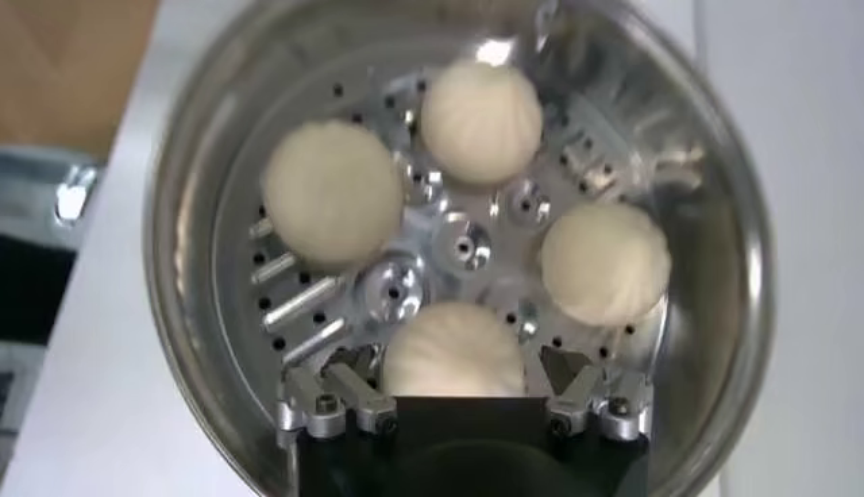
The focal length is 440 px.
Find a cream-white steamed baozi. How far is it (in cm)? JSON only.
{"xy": [481, 116], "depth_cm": 24.7}
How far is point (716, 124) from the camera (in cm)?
23.5
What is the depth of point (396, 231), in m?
0.26
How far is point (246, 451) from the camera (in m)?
0.16
